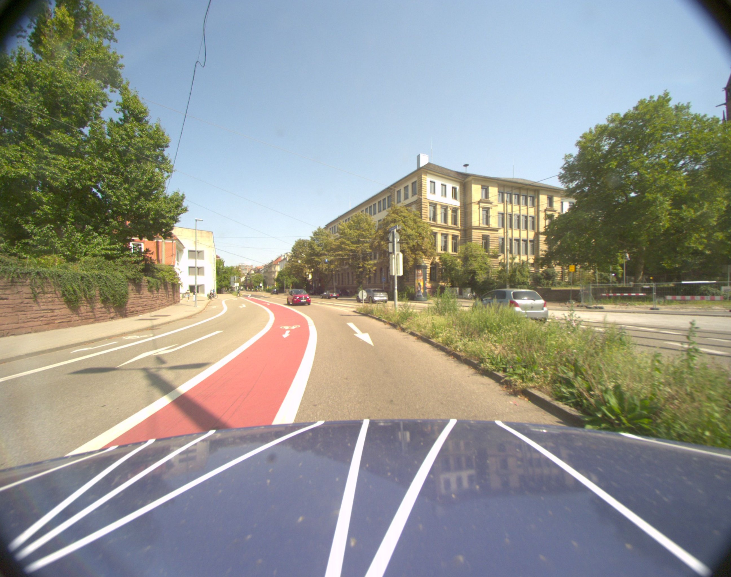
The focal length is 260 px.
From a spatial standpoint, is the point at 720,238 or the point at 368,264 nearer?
the point at 720,238

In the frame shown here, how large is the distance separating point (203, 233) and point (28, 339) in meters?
50.2

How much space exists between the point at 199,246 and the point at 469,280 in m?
51.3

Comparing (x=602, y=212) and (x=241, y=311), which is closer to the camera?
(x=241, y=311)

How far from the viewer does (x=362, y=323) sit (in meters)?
12.7

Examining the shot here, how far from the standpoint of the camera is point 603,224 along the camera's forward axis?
2747 cm

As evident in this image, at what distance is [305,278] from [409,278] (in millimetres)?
38898

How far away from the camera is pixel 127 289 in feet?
47.0

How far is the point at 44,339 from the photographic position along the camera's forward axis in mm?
9439

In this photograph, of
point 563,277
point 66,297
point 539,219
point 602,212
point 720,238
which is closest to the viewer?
point 66,297

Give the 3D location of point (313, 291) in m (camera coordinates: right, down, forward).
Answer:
(-13.72, 0.09, 65.63)

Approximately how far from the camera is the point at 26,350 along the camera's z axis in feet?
25.7

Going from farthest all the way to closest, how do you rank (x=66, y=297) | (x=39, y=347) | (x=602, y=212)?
(x=602, y=212), (x=66, y=297), (x=39, y=347)

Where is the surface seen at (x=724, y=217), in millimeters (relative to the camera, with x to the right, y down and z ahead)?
(34186, -7024, 24560)

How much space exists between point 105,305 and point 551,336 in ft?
61.3

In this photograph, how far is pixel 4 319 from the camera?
891 centimetres

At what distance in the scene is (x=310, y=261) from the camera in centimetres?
5719

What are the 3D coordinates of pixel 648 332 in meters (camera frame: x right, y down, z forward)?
(10.25, 1.51, 9.34)

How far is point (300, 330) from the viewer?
10.7 metres

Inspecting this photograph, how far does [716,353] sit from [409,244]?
961 inches

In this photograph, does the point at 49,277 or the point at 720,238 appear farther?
the point at 720,238

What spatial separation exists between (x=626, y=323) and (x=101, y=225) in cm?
3136

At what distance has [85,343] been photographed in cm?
893
